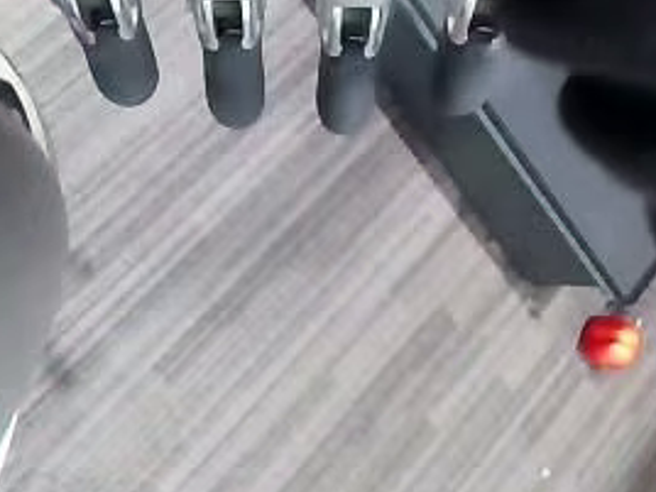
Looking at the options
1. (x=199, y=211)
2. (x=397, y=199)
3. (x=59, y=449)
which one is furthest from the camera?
(x=397, y=199)

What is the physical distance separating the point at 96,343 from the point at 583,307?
1.793ft

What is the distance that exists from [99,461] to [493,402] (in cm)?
41.8

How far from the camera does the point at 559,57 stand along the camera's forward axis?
0.225 ft

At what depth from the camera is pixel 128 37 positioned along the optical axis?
15.1cm

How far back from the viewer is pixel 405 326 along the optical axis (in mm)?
763

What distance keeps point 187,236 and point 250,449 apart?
20.7 centimetres

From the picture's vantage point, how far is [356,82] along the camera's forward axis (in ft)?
0.559

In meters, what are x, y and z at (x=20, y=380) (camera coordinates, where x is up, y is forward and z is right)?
(-0.029, 0.158, -0.066)

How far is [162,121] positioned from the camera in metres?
0.668

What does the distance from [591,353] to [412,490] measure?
0.852 ft

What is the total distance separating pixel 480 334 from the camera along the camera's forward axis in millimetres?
802

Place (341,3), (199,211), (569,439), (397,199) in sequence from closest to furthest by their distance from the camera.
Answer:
(341,3) < (199,211) < (397,199) < (569,439)

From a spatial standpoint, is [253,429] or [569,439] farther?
[569,439]

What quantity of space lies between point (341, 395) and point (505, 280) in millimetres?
230

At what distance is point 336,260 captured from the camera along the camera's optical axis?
0.733 m

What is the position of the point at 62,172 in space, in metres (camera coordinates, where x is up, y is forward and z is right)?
(0.061, 0.630, -0.224)

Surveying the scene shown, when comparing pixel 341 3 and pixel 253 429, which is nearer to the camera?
pixel 341 3

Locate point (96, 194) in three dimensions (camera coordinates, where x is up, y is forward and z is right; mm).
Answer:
(44, 640, -199)

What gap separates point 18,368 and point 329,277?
0.577 metres

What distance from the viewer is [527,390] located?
0.825 m

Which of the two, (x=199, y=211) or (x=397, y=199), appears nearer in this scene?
(x=199, y=211)

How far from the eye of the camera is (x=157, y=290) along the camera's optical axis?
657 millimetres
